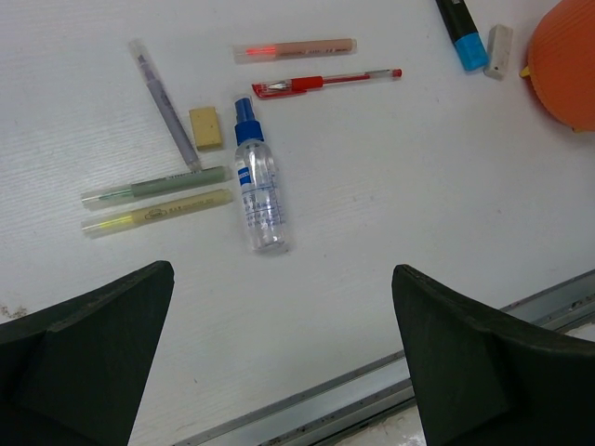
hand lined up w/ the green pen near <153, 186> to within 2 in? No
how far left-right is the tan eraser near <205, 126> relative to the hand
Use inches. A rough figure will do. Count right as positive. -3
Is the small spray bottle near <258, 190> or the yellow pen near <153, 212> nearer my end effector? small spray bottle
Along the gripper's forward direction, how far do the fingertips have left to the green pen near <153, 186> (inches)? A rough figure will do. 5
